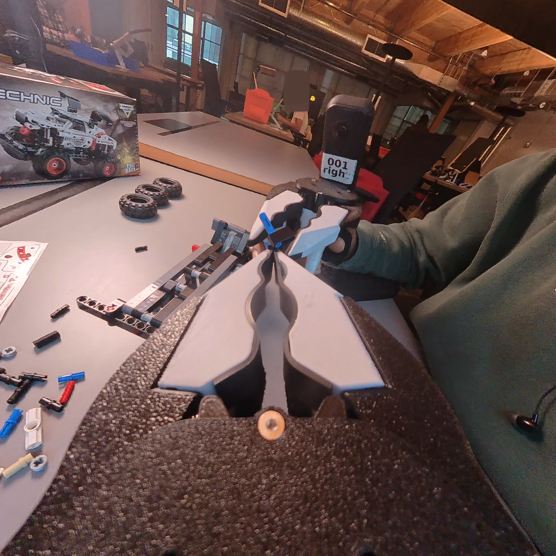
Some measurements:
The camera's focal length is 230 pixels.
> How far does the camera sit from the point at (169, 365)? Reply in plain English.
Approximately 6.9 cm.
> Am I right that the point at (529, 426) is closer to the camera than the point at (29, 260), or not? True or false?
true
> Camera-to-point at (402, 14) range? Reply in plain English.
Looks like 482.6 cm.
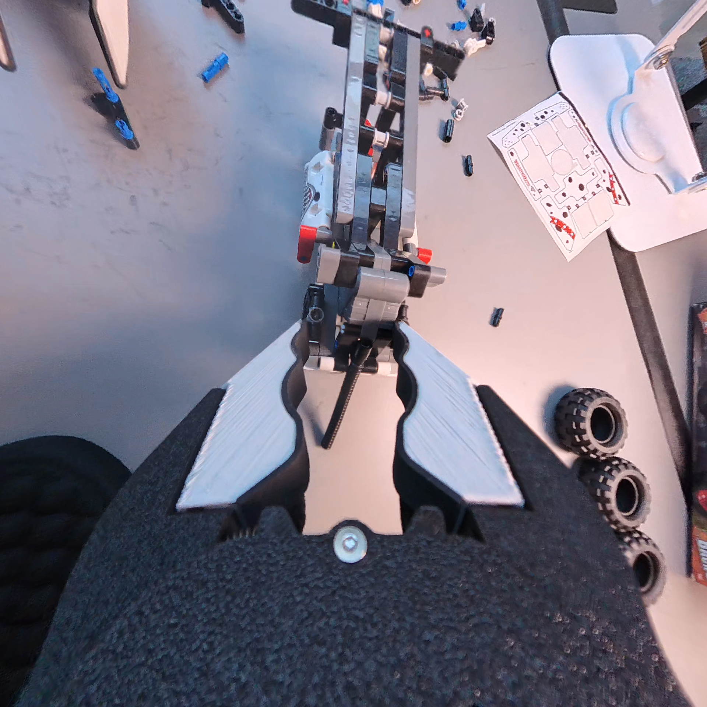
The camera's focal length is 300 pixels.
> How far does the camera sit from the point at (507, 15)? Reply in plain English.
Approximately 28.2 cm.
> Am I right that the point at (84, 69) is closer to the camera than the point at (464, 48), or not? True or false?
true
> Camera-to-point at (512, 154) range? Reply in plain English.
Looks like 26.4 cm.
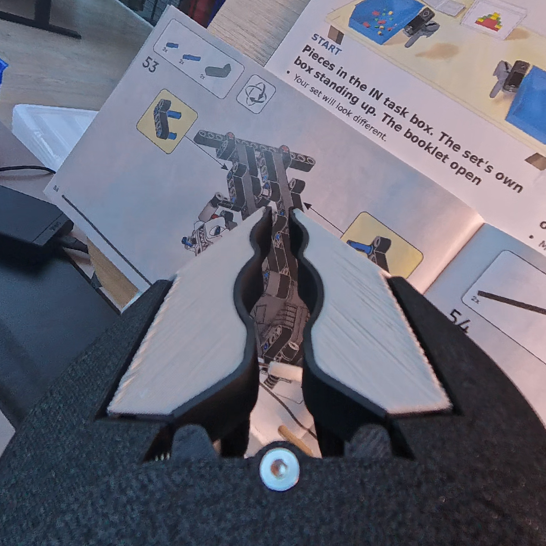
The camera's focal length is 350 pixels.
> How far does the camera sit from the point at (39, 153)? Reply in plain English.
Approximately 89.2 cm.
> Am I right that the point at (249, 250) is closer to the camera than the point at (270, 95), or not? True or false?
true
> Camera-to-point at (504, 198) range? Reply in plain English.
Looks like 14.0 cm.
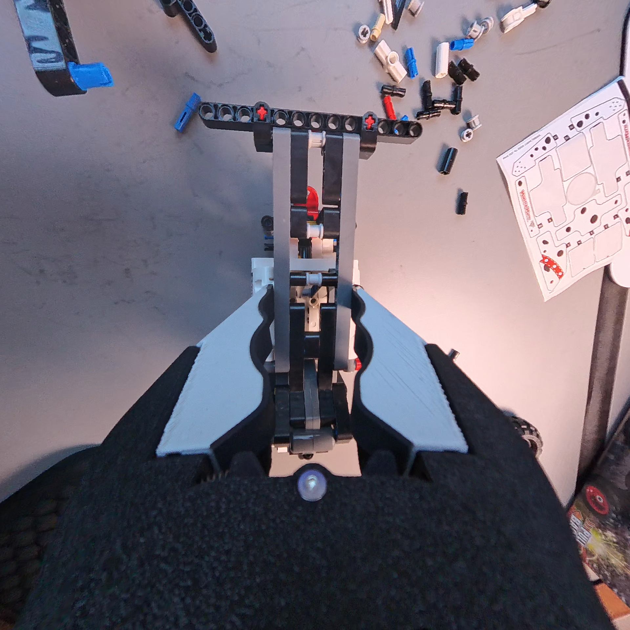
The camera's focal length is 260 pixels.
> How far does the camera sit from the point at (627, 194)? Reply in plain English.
Approximately 21.7 cm.
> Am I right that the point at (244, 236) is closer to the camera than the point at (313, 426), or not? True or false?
false
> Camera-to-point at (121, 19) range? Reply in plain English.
Looks like 15.0 cm.
